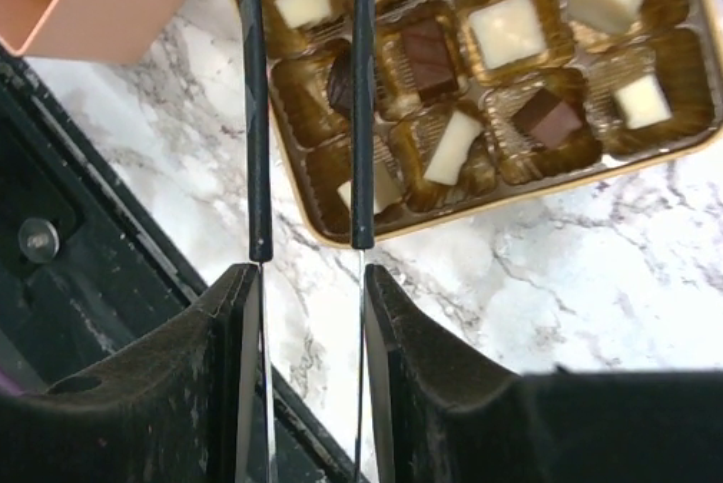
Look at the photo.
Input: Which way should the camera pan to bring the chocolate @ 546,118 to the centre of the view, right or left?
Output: right
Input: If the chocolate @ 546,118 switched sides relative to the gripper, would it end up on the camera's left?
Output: yes
